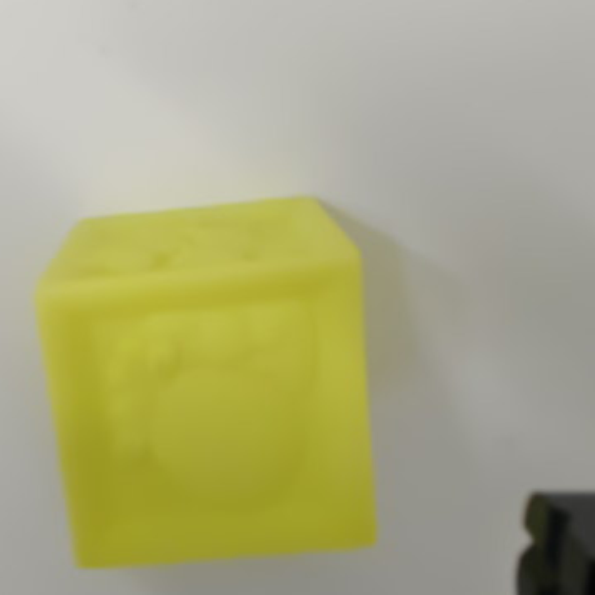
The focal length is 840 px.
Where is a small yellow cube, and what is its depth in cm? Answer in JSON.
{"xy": [202, 330], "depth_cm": 14.2}
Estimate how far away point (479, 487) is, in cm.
19.9
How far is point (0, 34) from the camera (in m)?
0.18
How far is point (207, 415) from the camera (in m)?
0.14
